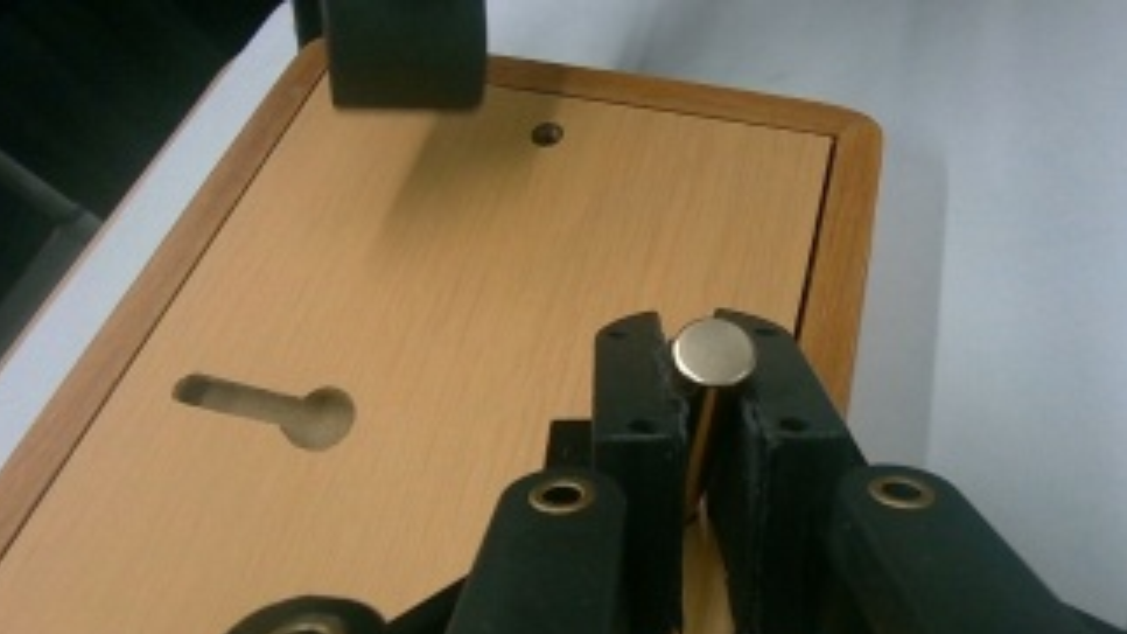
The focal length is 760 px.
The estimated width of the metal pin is 0.4 in.
